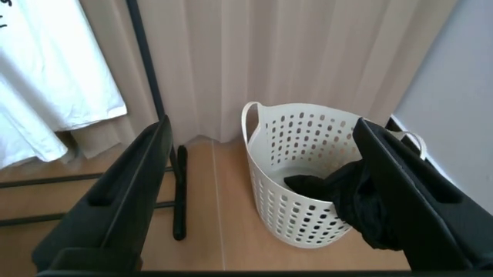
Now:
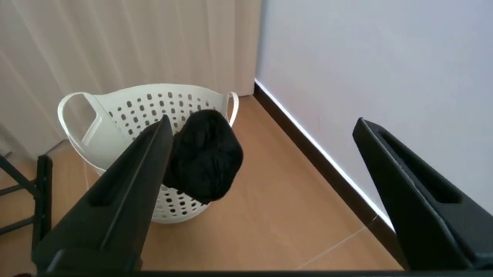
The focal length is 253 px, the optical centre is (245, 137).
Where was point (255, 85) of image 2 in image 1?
[390, 120]
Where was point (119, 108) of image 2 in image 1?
[274, 121]
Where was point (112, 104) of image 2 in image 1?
[271, 116]
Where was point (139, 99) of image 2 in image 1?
[291, 116]
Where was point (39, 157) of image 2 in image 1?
[180, 146]
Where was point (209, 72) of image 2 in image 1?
[349, 99]
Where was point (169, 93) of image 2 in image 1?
[322, 116]
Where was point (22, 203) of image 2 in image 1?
[166, 184]
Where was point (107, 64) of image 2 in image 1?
[266, 76]
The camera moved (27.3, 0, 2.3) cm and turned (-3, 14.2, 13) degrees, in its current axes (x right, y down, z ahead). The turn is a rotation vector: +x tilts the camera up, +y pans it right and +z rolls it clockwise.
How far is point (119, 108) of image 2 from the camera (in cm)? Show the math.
In image 1: (274, 121)
Lens distortion: small
Corrected for the turn = (274, 121) rotated by (3, -14.2, -13) degrees = (206, 109)
Disparity in x = 206 − 119 = 87 px
Pixels from centre = 206 − 245 = -39 px
Depth = (focal length × move right − pixels from centre × move ahead) / disparity = (253 × 27.3 − (-39) × 2.3) / 87 = (6906.9 − (-89.7)) / 87 = 6996.6 / 87 = 80.4 cm
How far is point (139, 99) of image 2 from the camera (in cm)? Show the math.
In image 1: (291, 116)
Lens distortion: small
Corrected for the turn = (291, 116) rotated by (3, -14.2, -13) degrees = (221, 100)
Disparity in x = 221 − 139 = 82 px
Pixels from centre = 221 − 245 = -24 px
Depth = (focal length × move right − pixels from centre × move ahead) / disparity = (253 × 27.3 − (-24) × 2.3) / 82 = (6906.9 − (-55.2)) / 82 = 6962.1 / 82 = 84.9 cm
